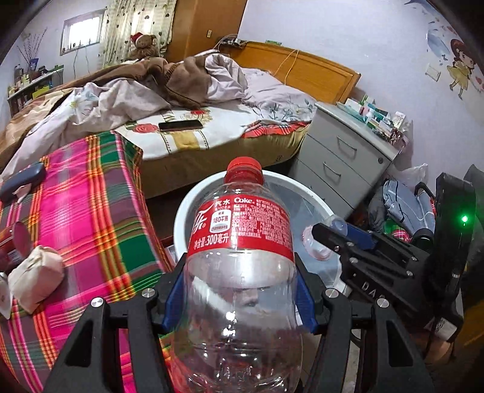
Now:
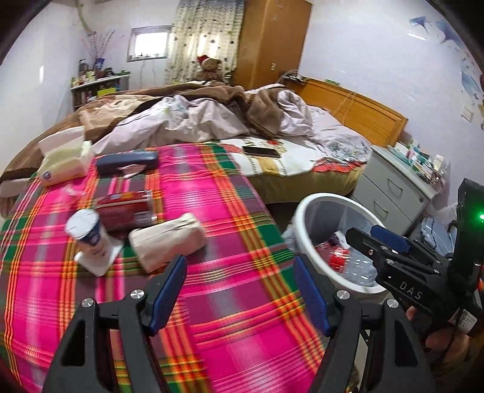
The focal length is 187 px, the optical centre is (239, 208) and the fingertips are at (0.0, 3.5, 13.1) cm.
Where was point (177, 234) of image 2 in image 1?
[30, 275]
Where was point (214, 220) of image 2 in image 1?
[76, 241]
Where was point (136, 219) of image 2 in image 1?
[11, 258]
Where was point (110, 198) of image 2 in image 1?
out of view
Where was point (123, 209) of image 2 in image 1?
[1, 251]
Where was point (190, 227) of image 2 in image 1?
[36, 266]
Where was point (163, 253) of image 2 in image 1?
[28, 296]
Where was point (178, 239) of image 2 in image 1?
[31, 280]
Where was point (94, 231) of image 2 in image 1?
out of view
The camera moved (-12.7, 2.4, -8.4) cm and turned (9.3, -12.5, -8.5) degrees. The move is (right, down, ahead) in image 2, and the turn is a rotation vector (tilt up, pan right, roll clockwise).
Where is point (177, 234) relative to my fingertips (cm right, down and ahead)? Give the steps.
Same point in image 1: (30, 275)
Lens distortion: too large to triangulate
Depth by eye ≈ 20.2 cm
Right of the camera ≈ -7.0 cm
Down from the camera ≈ 2.9 cm
From the fingertips = (right, down, depth) - fingertips = (-7.0, 2.9, 20.2) - (0.0, 3.5, 13.1) = (-7.0, -0.6, 7.1) cm
Is that point where the fingertips would close? no
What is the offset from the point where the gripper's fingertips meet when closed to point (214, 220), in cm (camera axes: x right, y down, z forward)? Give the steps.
Same point in image 1: (76, 241)
Lens distortion: too large to triangulate
Depth by eye ≈ 27.6 cm
Right of the camera = (x - centre x) · depth / focal length = (214 - 239) · 27.6 / 187 = -3.7 cm
Down from the camera = (y - centre y) · depth / focal length = (220 - 208) · 27.6 / 187 = 1.8 cm
From the fingertips = (right, down, depth) - fingertips = (-3.7, 1.8, 27.6) - (0.0, 3.5, 13.1) = (-3.7, -1.7, 14.5) cm
Is that point where the fingertips would close? no
